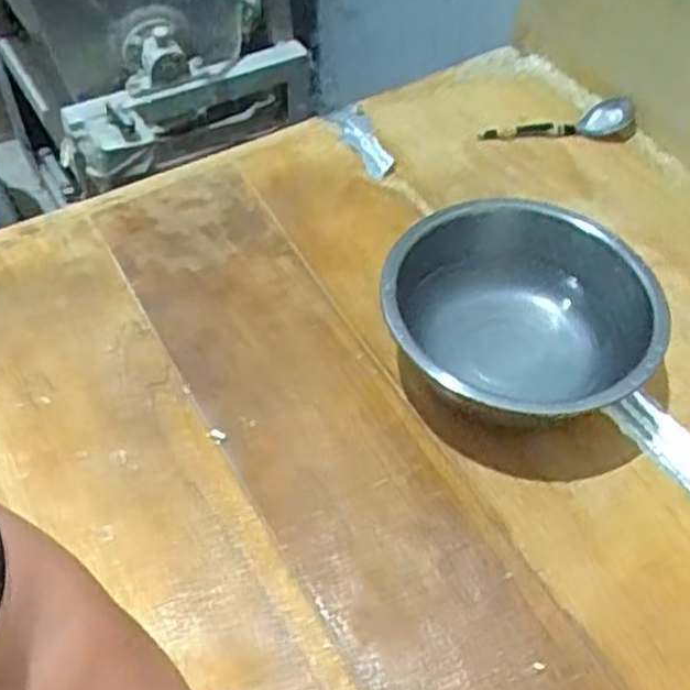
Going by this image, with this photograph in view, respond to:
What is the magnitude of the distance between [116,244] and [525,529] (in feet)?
1.413

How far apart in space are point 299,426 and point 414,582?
0.151 meters

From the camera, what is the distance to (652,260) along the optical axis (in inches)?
28.85

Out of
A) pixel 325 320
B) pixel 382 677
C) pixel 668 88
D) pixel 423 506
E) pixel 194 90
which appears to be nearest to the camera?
pixel 382 677

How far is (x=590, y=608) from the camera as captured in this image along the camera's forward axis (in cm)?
53.8

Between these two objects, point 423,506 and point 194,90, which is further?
point 194,90

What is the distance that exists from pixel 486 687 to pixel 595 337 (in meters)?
0.275

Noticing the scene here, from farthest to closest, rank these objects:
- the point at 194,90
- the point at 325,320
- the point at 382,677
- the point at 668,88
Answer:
the point at 194,90 → the point at 668,88 → the point at 325,320 → the point at 382,677

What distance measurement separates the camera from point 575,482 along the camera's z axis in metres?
0.595

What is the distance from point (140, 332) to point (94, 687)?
0.434 m

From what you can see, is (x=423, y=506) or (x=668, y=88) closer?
(x=423, y=506)

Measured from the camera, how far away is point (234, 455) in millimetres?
611

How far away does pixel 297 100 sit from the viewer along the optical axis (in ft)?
4.333

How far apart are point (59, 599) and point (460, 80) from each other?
0.724m

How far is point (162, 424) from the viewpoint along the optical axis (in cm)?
62.5

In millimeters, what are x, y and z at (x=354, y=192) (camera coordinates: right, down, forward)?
(10, -149, 784)

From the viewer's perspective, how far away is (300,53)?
119.9 centimetres

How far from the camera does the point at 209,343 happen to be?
0.677 meters

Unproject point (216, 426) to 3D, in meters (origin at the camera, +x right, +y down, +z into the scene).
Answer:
(-0.099, 0.063, 0.621)

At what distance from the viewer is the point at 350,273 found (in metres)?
0.722

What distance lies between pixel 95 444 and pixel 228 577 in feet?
0.494

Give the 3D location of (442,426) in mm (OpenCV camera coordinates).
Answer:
(76, 63, 624)

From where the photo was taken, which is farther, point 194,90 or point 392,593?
point 194,90
